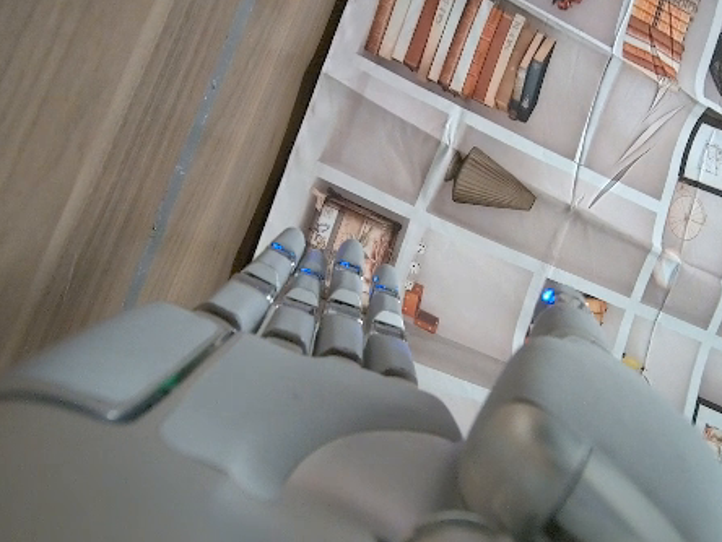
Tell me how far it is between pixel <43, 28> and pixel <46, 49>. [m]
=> 0.007
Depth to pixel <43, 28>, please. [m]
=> 0.147
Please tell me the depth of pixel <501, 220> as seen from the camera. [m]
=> 0.513
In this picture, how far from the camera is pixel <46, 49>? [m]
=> 0.151
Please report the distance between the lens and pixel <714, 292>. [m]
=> 0.515
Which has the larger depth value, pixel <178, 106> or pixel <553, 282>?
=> pixel <553, 282>
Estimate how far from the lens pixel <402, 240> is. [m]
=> 0.507
